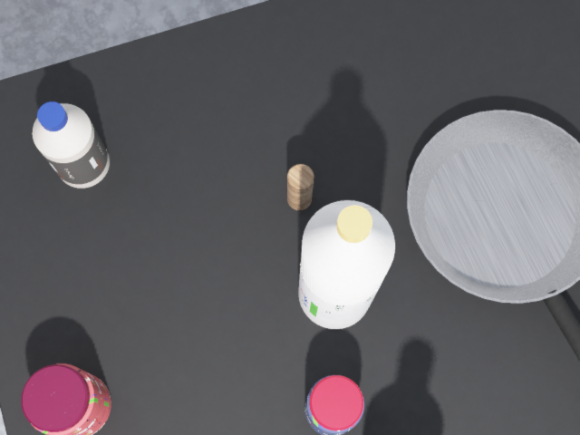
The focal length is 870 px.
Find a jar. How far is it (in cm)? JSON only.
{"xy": [65, 401], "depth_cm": 89.0}
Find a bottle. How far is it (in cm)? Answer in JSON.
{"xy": [343, 262], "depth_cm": 78.0}
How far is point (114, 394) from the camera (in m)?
1.008
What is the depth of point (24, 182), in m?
1.080
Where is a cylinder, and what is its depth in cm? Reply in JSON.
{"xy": [300, 187], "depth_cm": 98.8}
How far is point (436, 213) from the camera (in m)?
1.067
